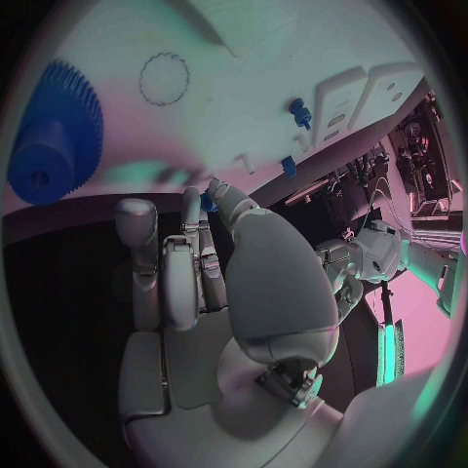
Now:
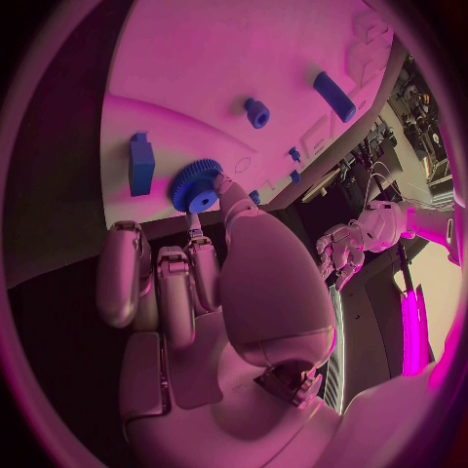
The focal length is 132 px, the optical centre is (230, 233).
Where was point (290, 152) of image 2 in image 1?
[294, 110]
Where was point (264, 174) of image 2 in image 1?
[240, 138]
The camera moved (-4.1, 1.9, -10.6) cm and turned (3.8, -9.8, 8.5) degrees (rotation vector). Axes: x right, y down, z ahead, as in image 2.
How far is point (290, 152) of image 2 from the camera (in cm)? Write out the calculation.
Same point in image 1: (294, 110)
Lens distortion: too large to triangulate
Estimated depth ≈ 18.8 cm
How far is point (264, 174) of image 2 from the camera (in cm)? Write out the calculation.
Same point in image 1: (240, 138)
Lens distortion: too large to triangulate
Estimated depth ≈ 21.4 cm
